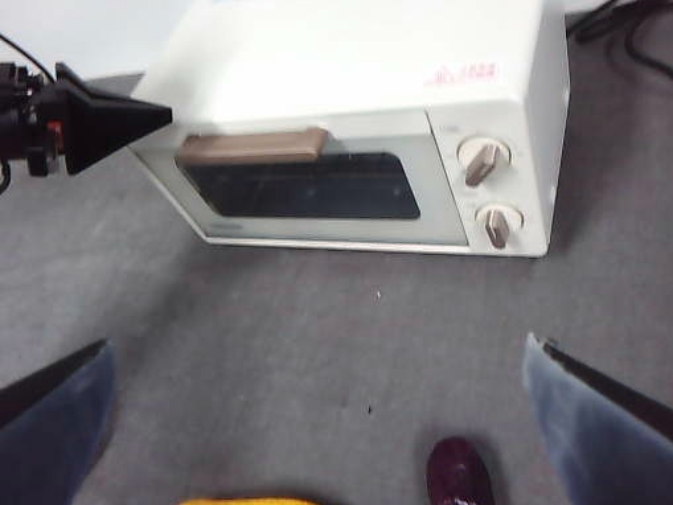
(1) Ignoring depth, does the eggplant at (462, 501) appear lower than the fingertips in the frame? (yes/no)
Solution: Yes.
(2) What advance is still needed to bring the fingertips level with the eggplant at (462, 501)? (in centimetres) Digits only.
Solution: 19.2
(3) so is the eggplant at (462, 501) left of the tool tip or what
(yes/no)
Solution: No.
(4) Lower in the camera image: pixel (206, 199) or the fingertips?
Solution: The fingertips.
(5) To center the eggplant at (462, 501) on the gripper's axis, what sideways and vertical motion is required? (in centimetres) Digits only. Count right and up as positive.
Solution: (9.0, -23.4)
